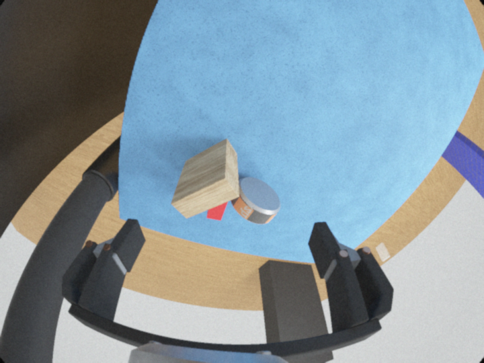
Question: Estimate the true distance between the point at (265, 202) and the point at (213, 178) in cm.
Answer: 10.9 cm

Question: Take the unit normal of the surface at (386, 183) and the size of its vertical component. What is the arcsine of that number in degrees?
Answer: 90°

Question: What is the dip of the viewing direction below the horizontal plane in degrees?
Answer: 52°

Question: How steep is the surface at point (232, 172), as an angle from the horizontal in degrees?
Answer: 90°

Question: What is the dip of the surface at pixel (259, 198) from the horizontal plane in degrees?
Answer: 90°

